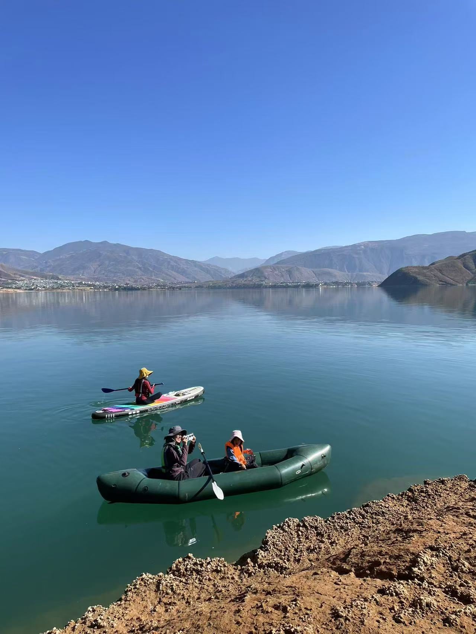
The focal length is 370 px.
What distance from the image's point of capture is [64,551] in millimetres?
9180

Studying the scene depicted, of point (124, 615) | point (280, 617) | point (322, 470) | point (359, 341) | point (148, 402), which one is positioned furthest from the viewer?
point (359, 341)

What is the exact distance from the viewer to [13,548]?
924 cm

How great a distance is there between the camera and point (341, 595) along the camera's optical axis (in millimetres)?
5941

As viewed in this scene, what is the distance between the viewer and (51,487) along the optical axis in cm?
1203

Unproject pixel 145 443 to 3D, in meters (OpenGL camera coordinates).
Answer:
(-3.96, -5.43, -15.91)

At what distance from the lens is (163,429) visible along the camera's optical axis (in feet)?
57.6

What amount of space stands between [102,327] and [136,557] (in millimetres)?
47516

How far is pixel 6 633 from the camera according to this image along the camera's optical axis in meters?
7.02

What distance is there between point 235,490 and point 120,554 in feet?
11.7

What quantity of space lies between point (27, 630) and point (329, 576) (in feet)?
19.0

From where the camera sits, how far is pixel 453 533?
25.6 feet

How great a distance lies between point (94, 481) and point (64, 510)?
160 centimetres

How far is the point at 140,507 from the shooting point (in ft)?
36.6

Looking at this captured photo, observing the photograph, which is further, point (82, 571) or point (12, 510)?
point (12, 510)

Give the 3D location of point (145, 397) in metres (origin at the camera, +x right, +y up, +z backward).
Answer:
(-4.82, -4.21, -19.44)

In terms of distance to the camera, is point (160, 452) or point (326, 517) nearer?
point (326, 517)

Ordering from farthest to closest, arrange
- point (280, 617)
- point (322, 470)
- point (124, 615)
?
point (322, 470)
point (124, 615)
point (280, 617)

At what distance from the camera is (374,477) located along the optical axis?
40.6 feet

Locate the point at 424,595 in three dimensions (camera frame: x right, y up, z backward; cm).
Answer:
(290, -434, -577)

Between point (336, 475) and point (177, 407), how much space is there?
9.72 metres

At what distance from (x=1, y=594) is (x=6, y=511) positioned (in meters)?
3.35
